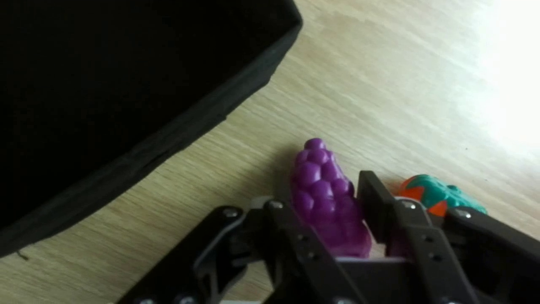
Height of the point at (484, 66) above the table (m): 0.000
